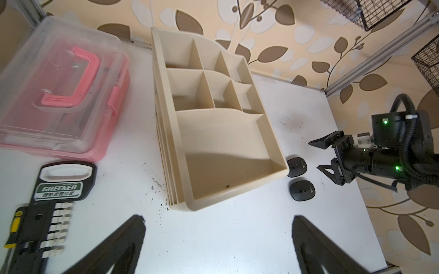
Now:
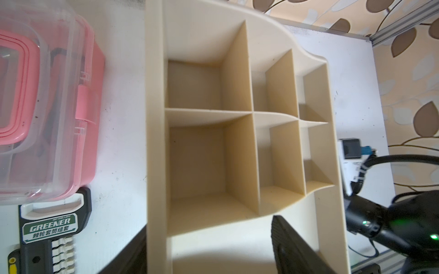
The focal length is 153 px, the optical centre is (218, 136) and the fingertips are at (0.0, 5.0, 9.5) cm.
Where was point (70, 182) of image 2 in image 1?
[91, 146]
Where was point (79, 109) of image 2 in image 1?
[111, 99]
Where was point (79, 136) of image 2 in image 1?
[106, 116]
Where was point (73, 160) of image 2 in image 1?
[98, 131]
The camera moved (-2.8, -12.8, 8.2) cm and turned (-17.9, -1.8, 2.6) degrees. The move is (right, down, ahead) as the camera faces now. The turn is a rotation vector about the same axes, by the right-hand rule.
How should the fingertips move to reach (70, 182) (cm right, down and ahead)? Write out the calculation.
Same point in image 1: (91, 146)
Lens distortion: small
Corrected for the turn = (91, 146) rotated by (17.9, 1.8, -2.6) degrees = (96, 104)
Parallax in y = 104 - 182 = -78 px
Pixels from centre = 104 - 136 = -32 px
Depth = (focal length * move down - pixels from centre * move ahead) / parallax = (153 * (-12.8) - (-32) * 8.2) / (-78) = (-1958.4 - (-262.4)) / (-78) = -1696 / (-78) = 21.7 cm
Right of the camera: about -21.0 cm
Down from the camera: about 6.1 cm
From the fingertips = (right, down, depth) - fingertips = (-21.0, 6.1, 21.7) - (0.0, 5.0, 9.5) = (-21.0, 1.1, 12.2) cm
Between the fingers? no
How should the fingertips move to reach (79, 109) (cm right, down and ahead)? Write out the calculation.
Same point in image 1: (111, 99)
Lens distortion: small
Corrected for the turn = (111, 99) rotated by (17.9, 1.8, -2.6) degrees = (102, 50)
Parallax in y = 50 - 109 = -59 px
Pixels from centre = 50 - 136 = -86 px
Depth = (focal length * move down - pixels from centre * move ahead) / parallax = (153 * (-12.8) - (-86) * 8.2) / (-59) = (-1958.4 - (-705.2)) / (-59) = -1253.2 / (-59) = 21.2 cm
Right of the camera: about -19.3 cm
Down from the camera: about -3.5 cm
From the fingertips = (right, down, depth) - fingertips = (-19.3, -3.5, 21.2) - (0.0, 5.0, 9.5) = (-19.3, -8.5, 11.7) cm
Between the fingers? no
